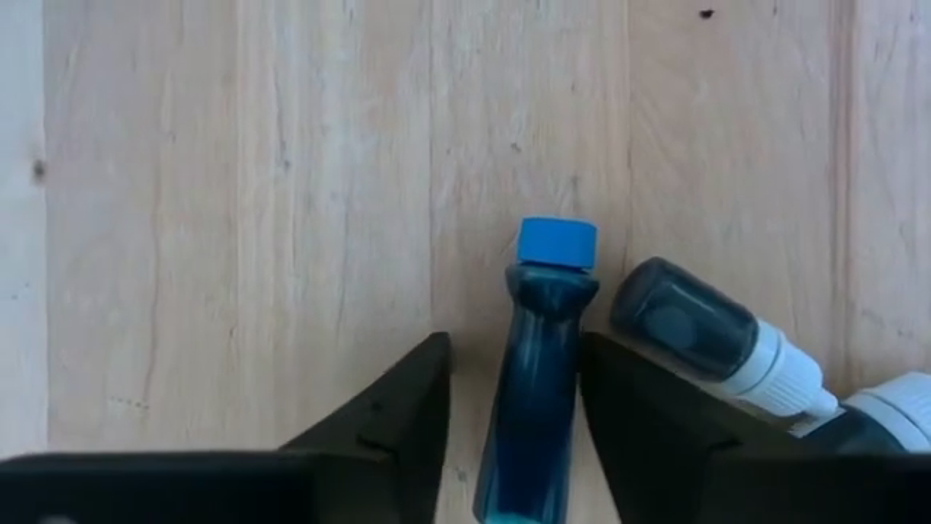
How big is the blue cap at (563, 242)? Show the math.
Real size ~ 1.4 cm
Opposite edges: (519, 237), (596, 247)
Apparent size = sqrt((596 - 519)**2 + (247 - 237)**2) = 78 px
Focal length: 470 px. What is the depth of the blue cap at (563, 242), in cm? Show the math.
Depth = focal length * real size / apparent size = 470 * 1.4 / 78 = 8.4 cm
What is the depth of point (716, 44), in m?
0.100
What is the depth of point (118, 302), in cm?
10.6
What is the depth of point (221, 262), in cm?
10.5
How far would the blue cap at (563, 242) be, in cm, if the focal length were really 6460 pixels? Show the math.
Depth = focal length * real size / apparent size = 6460 * 1.4 / 78 = 115.9 cm
